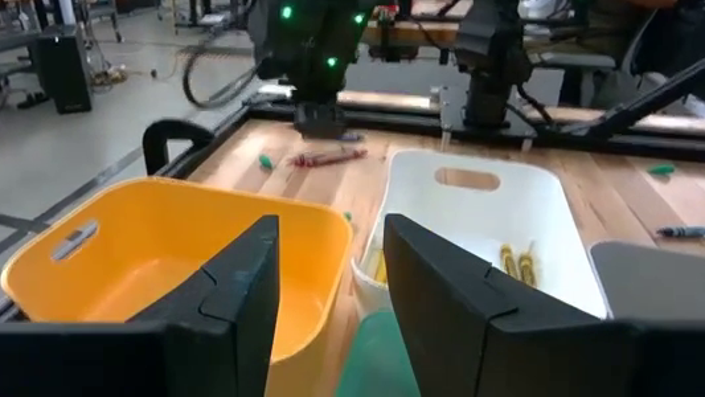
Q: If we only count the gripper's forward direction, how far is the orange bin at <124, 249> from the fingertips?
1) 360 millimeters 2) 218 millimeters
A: 2) 218 millimeters
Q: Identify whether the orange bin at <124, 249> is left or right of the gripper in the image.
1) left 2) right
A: 1) left
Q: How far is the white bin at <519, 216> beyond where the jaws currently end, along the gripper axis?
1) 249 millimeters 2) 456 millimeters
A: 1) 249 millimeters
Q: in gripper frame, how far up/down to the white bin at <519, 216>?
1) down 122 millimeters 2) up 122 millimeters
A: 1) down 122 millimeters
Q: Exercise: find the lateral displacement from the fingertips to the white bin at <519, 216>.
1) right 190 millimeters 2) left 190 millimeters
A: 1) right 190 millimeters
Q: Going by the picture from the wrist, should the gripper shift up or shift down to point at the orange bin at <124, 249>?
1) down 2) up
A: 1) down
